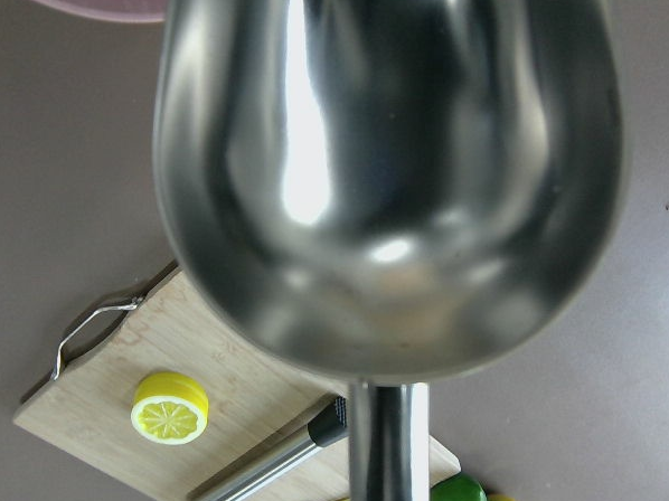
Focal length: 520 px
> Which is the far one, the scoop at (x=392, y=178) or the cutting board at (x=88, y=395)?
The cutting board
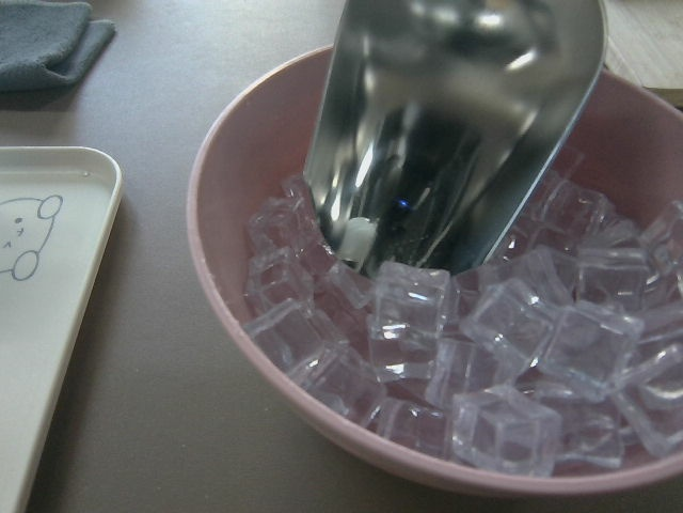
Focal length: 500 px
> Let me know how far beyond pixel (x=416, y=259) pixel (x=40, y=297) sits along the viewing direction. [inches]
About 1.7 inches
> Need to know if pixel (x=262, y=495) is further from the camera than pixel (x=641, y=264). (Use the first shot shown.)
Yes
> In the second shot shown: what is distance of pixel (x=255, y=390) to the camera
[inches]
About 8.8 inches
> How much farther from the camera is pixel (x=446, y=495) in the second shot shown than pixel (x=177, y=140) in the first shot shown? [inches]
3.4 inches
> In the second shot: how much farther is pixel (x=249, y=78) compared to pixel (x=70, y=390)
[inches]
About 6.0 inches
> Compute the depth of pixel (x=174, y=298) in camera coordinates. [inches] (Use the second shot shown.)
About 9.9 inches
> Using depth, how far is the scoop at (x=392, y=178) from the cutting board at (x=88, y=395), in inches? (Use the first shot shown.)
About 15.6 inches
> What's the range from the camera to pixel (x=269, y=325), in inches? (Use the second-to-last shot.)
About 4.3 inches
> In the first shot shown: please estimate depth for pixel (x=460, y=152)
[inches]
About 4.6 inches
